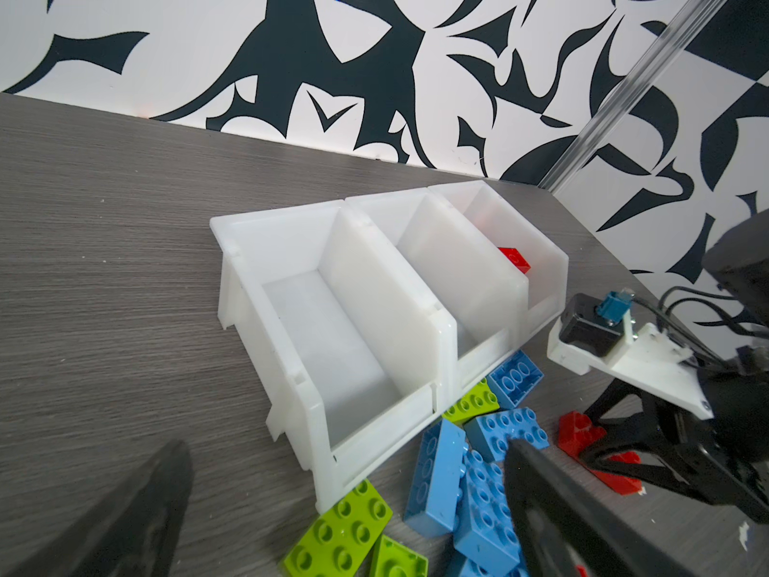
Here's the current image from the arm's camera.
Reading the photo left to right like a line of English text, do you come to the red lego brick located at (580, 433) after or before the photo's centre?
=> after
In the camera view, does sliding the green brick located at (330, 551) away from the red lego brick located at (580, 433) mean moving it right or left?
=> left
